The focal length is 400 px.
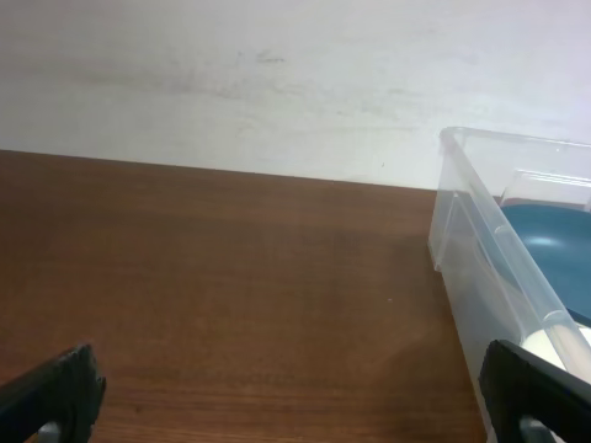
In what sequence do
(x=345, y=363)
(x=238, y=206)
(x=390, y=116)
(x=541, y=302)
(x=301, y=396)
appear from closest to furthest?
1. (x=541, y=302)
2. (x=301, y=396)
3. (x=345, y=363)
4. (x=238, y=206)
5. (x=390, y=116)

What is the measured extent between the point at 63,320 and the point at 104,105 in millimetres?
375

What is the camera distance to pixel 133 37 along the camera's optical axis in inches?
21.39

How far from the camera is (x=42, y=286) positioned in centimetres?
36.2

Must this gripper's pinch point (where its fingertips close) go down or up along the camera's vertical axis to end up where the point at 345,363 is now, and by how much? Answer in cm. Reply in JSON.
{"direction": "down", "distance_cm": 7.9}

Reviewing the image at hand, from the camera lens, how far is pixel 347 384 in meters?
0.301

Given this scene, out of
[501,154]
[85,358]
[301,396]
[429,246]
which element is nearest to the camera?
[85,358]

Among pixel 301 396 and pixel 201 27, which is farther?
pixel 201 27

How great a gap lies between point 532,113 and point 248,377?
0.541 metres

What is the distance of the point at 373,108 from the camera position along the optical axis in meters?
0.578

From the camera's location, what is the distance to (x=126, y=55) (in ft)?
1.820

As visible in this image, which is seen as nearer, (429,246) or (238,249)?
(238,249)

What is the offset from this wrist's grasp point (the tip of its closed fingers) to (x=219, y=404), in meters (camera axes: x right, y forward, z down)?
(-0.051, 0.180, 0.093)

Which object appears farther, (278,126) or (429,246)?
(278,126)

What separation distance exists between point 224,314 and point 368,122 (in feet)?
1.206

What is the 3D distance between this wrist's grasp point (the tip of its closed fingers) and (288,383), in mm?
218

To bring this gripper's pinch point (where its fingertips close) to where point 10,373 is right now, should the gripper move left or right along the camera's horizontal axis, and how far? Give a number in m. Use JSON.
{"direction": "left", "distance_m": 0.201}

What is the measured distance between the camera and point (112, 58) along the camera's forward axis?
1.828 ft

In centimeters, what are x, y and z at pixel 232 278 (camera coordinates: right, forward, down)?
(-6.3, 39.8, 5.7)

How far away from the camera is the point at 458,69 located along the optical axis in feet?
1.797

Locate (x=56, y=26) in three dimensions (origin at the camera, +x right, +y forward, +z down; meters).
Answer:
(-0.327, 0.540, -0.266)

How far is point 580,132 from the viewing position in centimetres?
58.5

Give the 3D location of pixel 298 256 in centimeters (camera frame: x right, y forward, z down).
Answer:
(0.3, 44.3, 3.9)

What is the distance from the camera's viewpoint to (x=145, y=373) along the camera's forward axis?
0.292m

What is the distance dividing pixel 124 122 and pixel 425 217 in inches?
18.16

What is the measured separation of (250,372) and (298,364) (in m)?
0.038

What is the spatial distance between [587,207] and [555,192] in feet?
0.145
